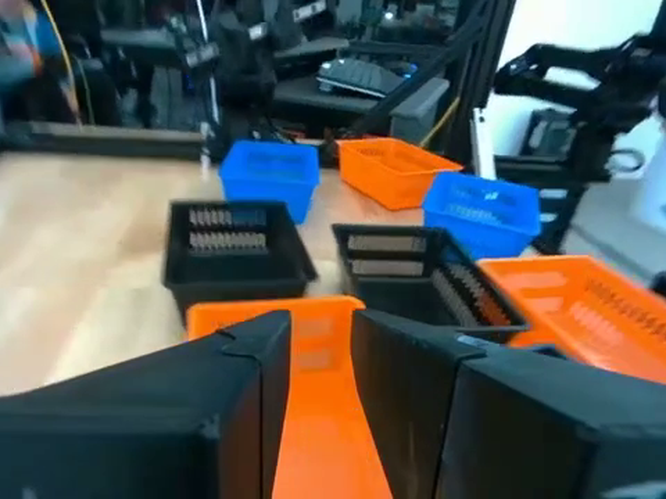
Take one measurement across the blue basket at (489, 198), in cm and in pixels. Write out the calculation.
True size ≈ 13.4 cm
Edge pixels: (424, 207), (540, 229)
Size in pixels = √((540 - 424)² + (229 - 207)²) = 118 px
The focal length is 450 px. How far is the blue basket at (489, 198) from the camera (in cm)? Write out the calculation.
Depth = focal length · true size / size in pixels = 450 · 13.4 / 118 = 51.1 cm
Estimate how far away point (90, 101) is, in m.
2.592
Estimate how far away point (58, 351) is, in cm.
34.1
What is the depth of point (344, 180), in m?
0.733
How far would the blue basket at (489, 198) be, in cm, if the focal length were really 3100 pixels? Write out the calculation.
Depth = focal length · true size / size in pixels = 3100 · 13.4 / 118 = 352.0 cm
